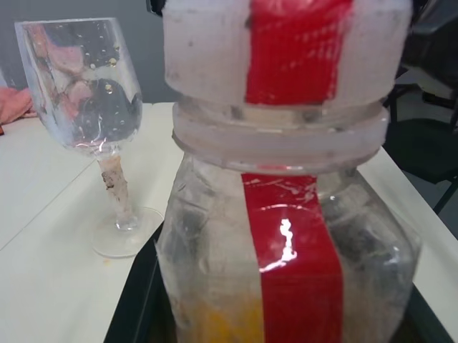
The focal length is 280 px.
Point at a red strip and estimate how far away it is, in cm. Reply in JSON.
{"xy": [296, 33], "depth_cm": 5.6}
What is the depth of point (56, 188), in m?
0.339
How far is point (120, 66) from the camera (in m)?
0.186
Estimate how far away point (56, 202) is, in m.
0.315
